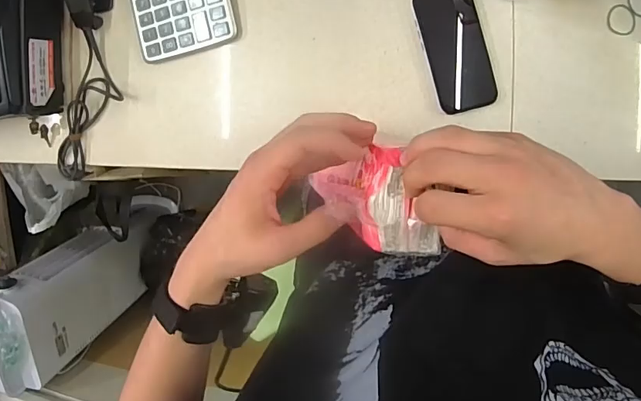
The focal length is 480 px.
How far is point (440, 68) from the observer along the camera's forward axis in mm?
543

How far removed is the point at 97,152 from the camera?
62.8cm

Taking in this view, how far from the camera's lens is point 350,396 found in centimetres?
27.1

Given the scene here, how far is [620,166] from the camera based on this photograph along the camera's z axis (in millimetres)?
551

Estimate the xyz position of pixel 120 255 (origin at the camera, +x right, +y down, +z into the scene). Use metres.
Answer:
(-0.539, 0.157, 1.211)

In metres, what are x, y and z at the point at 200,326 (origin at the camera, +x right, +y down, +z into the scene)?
(-0.092, 0.098, 0.353)

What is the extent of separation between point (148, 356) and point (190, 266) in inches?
3.55

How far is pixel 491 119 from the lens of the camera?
558 millimetres

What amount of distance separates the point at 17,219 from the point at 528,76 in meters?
1.208

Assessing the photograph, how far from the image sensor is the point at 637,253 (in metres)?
0.267

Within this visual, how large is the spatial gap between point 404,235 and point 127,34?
479 mm

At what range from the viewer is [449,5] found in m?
0.525

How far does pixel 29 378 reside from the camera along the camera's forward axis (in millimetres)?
808

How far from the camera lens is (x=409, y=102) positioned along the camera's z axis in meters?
0.559

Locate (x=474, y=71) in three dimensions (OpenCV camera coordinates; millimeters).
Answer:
(187, -153, 541)
